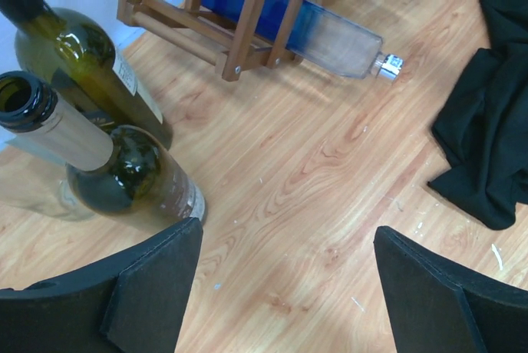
**Looking down from my wrist, is the black cloth located at [520, 126] off to my left? (yes/no)**
No

**How far apart are the fingertips and the bottle located at [130, 182] (cm)?**
14.5 cm

**What distance is the black cloth located at [520, 126] from the camera at (cm)?**
39.5 cm

